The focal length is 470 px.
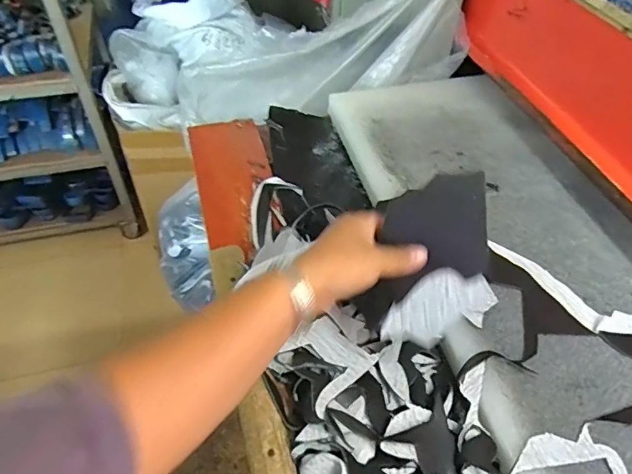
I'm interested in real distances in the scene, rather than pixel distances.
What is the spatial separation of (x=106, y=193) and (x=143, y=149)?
1.228 ft

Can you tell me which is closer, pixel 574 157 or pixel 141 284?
pixel 574 157

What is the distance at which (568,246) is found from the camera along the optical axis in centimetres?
61.9

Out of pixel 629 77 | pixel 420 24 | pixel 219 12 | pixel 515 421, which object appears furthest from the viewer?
pixel 219 12

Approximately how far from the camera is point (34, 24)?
157.1 cm

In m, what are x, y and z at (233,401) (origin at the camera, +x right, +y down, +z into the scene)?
(-0.063, 0.125, 0.361)

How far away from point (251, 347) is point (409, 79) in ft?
2.229

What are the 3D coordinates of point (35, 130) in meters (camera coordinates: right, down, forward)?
(-0.930, -0.353, 1.603)

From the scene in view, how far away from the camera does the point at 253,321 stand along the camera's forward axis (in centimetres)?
36.2

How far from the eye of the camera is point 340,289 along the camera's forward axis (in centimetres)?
39.9

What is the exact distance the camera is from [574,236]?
2.068 ft

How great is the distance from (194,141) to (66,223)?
131.5 centimetres

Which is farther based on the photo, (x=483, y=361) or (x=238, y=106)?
(x=238, y=106)

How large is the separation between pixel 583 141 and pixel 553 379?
338 millimetres

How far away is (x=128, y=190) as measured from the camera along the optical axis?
1.780 m

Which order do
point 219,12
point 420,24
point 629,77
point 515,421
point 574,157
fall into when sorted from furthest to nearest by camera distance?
point 219,12 > point 420,24 > point 574,157 > point 629,77 > point 515,421

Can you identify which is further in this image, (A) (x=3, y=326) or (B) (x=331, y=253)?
(A) (x=3, y=326)

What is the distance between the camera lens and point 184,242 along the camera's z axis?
1126 mm

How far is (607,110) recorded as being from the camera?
1.966 ft

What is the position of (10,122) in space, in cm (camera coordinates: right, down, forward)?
(-99.3, -37.3, 157.4)

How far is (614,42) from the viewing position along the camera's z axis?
22.75 inches

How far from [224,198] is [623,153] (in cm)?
52.2

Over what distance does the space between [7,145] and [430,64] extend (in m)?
1.404
